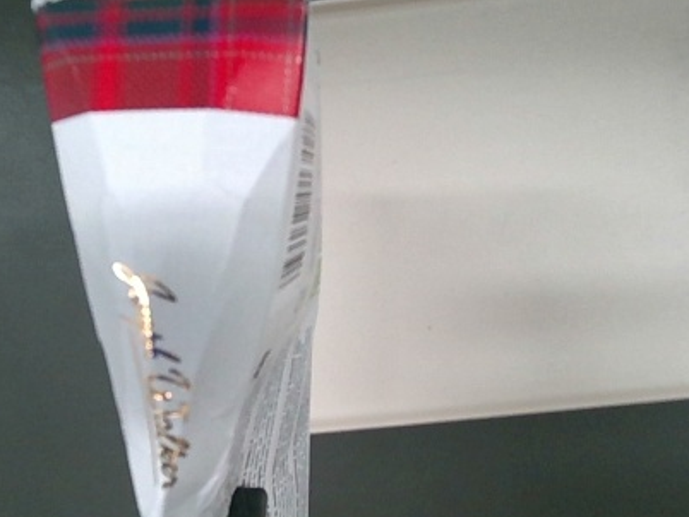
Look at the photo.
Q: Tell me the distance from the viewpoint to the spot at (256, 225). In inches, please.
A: 3.8 in, roughly.
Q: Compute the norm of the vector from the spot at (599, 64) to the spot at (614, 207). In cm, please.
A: Roughly 8.6 cm in a straight line.
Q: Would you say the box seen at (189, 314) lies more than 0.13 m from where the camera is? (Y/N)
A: N.
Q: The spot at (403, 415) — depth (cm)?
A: Around 43.9 cm.
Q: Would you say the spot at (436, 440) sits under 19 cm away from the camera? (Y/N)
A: N.
